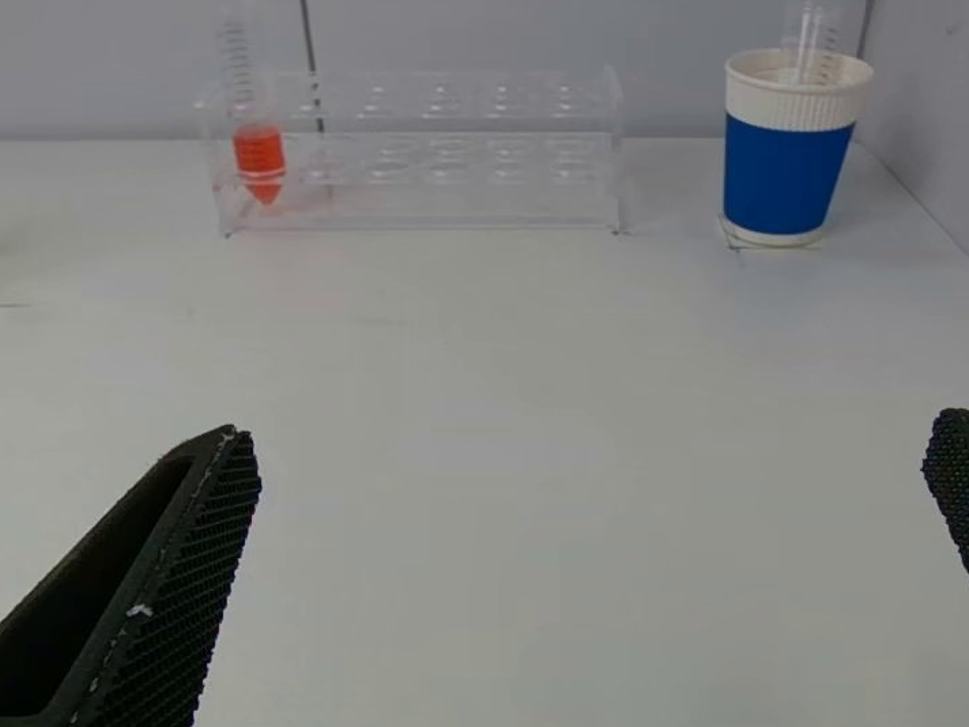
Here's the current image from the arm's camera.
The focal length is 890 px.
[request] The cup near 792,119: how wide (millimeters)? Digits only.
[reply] 63
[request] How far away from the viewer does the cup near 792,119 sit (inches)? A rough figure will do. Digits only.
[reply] 18
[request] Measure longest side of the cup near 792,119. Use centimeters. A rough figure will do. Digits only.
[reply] 9
